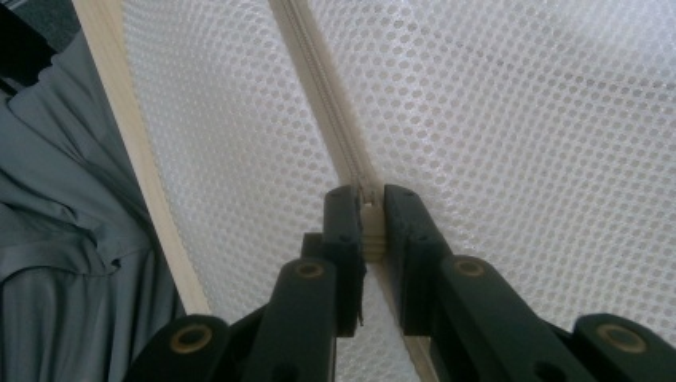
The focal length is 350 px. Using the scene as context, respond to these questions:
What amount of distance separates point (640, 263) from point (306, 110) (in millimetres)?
126

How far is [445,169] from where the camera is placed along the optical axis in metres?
0.12

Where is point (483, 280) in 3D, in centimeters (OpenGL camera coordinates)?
(2.8, -1.8, -6.7)

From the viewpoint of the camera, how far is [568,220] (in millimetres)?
121

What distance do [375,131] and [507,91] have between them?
0.197 feet

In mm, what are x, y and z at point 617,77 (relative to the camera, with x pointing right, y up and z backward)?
(95, 39, -117)

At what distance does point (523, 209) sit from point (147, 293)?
222 millimetres

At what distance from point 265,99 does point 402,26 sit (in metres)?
0.07

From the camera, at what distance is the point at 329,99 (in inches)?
5.28

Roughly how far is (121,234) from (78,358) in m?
0.08

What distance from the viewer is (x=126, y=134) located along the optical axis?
17.3cm

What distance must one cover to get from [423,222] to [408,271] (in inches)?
0.55

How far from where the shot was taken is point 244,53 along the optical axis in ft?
0.47

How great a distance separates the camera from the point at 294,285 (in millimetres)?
67

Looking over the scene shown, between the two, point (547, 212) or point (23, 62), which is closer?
point (547, 212)

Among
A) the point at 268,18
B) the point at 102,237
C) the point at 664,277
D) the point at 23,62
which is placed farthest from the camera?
the point at 23,62

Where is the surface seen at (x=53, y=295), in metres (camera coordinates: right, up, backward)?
(-0.179, -0.066, -0.216)

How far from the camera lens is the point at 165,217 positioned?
163mm

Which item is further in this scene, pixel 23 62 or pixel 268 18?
pixel 23 62

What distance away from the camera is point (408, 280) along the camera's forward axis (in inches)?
3.10

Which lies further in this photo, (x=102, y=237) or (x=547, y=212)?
(x=102, y=237)

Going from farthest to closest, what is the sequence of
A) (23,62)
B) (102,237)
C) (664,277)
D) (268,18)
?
(23,62), (102,237), (268,18), (664,277)

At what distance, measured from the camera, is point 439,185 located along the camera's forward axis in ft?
0.39
